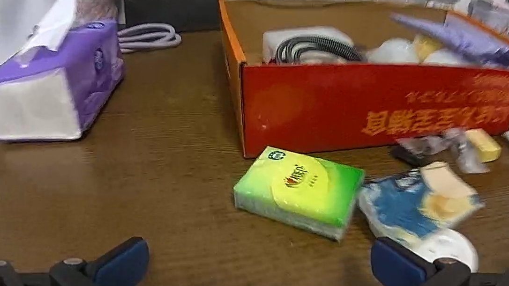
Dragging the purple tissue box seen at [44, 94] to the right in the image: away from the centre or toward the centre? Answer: toward the centre
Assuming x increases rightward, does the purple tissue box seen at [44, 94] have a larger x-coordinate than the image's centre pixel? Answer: no
